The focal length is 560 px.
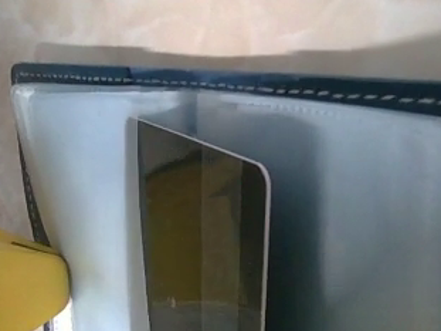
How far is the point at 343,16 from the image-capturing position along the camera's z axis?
92 millimetres

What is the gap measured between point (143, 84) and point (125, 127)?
0.047 ft

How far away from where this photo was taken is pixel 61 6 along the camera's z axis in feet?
0.54

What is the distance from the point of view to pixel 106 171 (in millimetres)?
136

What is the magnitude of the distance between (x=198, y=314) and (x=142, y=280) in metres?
0.02

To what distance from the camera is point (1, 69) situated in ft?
0.66

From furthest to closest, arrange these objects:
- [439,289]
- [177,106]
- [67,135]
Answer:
[67,135] > [177,106] > [439,289]

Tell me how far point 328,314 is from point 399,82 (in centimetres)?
3.9

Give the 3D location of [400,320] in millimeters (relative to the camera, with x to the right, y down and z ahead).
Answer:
(27, 23, 81)

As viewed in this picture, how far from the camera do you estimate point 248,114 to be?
0.340 ft

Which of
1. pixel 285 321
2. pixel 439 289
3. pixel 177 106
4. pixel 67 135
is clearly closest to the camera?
pixel 439 289

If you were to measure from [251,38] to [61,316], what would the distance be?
109mm

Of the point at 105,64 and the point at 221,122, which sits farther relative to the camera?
the point at 105,64

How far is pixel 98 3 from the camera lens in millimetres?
149

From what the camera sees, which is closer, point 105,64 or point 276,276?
point 276,276

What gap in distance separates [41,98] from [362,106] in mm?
100

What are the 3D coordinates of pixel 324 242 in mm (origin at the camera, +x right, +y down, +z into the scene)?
(17, 13, 90)

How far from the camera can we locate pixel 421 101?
0.08m

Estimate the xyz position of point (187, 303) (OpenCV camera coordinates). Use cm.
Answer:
(-0.7, 2.8, 11.2)

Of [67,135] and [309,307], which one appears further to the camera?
[67,135]

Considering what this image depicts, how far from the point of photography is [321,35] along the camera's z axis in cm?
9.6

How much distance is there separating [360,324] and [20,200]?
0.490ft

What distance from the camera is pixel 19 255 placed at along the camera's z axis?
14.9cm
